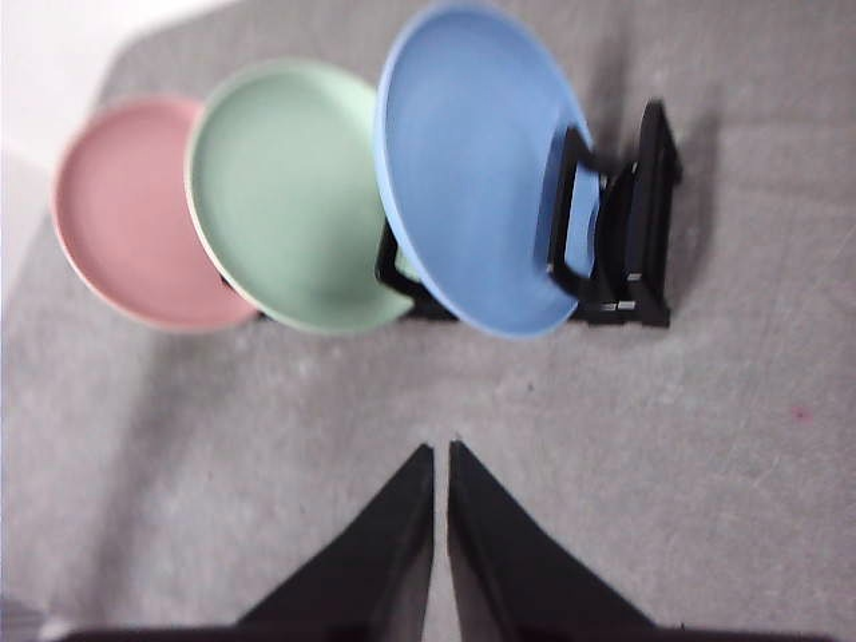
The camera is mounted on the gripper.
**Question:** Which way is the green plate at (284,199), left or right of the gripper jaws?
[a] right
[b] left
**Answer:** [b]

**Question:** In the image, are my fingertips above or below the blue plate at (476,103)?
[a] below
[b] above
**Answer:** [a]

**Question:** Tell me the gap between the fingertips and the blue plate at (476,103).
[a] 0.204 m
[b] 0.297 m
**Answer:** [b]

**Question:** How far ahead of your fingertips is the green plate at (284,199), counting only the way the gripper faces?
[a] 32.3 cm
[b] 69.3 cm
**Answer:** [a]

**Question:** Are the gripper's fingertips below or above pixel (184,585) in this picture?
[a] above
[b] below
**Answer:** [a]

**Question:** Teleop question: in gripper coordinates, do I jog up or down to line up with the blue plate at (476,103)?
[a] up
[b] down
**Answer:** [a]

